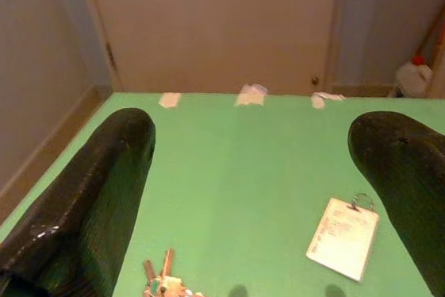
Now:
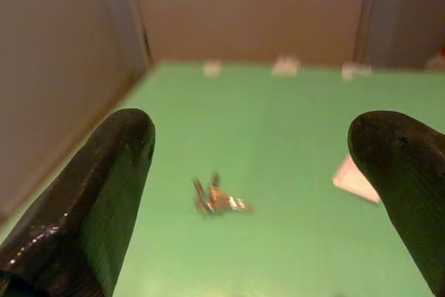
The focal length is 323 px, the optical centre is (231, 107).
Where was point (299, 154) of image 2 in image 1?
[265, 212]
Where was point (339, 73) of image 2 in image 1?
[310, 101]
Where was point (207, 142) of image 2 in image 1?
[161, 199]
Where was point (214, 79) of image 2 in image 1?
[174, 111]
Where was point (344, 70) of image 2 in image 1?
[315, 98]
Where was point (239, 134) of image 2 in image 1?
[198, 186]
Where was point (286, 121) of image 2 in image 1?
[252, 166]
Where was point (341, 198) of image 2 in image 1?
[312, 274]
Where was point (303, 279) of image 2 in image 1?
out of view
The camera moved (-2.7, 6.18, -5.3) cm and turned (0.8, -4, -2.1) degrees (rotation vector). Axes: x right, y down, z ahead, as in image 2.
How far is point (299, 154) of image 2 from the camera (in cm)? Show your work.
Same point in image 1: (265, 212)
Lens distortion: small
Corrected for the turn = (265, 212) rotated by (-0.8, 4, 2.1) degrees = (284, 220)
Disparity in y = 220 - 154 = 66 px
Pixels from centre = 220 - 107 = 113 px
Depth = (focal length * move down - pixels from centre * move ahead) / disparity = (323 * 6.18 - 113 * (-5.3)) / 66 = (1996.14 - (-598.9)) / 66 = 2595.04 / 66 = 39.3 cm
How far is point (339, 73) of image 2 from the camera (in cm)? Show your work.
Same point in image 1: (310, 101)
Lens distortion: small
Corrected for the turn = (310, 101) rotated by (-0.8, 4, 2.1) degrees = (334, 109)
Disparity in y = 109 - 73 = 36 px
Pixels from centre = 109 - 107 = 2 px
Depth = (focal length * move down - pixels from centre * move ahead) / disparity = (323 * 6.18 - 2 * (-5.3)) / 36 = (1996.14 - (-10.6)) / 36 = 2006.74 / 36 = 55.7 cm
